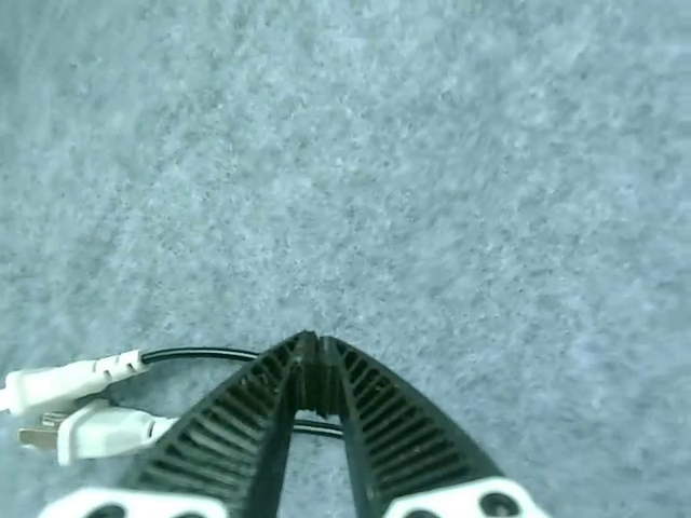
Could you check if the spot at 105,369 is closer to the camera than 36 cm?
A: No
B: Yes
B
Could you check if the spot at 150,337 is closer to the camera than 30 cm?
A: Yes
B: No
A
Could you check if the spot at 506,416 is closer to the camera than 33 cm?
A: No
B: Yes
B
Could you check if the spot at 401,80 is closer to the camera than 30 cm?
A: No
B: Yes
B
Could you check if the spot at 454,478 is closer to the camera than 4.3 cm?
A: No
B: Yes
A
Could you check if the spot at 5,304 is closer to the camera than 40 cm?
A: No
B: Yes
B
